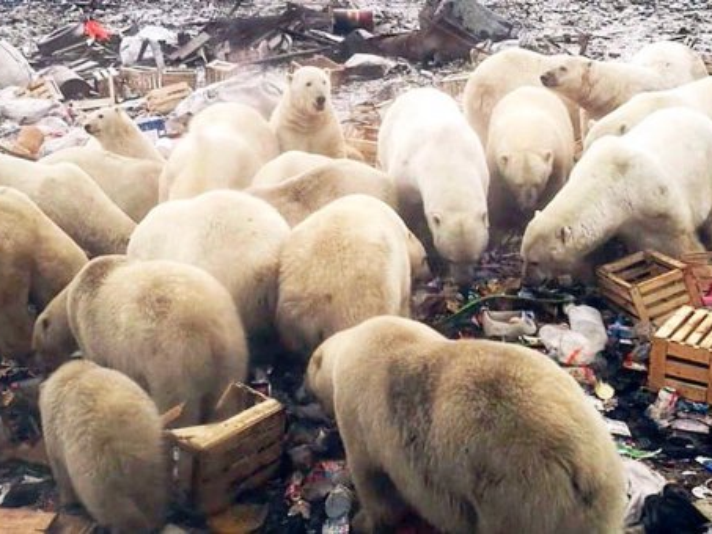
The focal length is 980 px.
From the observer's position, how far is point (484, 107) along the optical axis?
606 cm

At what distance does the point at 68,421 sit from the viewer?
11.3 feet

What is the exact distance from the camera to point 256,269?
4165mm

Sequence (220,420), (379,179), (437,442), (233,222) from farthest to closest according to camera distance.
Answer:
(379,179)
(233,222)
(220,420)
(437,442)

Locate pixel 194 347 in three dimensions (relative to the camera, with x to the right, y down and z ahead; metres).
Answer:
(-0.60, 0.30, 3.61)

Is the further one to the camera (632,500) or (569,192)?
(569,192)

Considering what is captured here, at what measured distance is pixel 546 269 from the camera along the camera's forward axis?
4634 mm

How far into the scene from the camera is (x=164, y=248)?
429 cm

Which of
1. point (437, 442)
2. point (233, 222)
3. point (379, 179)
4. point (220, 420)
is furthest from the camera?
point (379, 179)

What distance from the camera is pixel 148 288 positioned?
148 inches

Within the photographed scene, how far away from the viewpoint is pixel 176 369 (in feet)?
11.8

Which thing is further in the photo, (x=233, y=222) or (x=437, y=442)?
(x=233, y=222)

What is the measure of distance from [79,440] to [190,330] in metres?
0.57

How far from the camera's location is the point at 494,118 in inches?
235

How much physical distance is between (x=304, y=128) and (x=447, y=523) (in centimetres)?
327

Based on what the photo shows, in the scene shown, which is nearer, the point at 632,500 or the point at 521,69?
the point at 632,500

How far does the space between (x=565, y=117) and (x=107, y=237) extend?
9.48 ft

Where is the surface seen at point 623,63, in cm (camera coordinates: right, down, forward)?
(146, -112, 546)

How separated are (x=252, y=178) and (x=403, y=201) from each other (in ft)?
2.95

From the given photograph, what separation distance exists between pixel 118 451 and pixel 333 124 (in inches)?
121

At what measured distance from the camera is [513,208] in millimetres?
5403

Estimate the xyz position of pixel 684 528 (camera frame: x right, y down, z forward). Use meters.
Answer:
(1.05, 0.84, 3.21)

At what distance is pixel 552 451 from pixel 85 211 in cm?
290
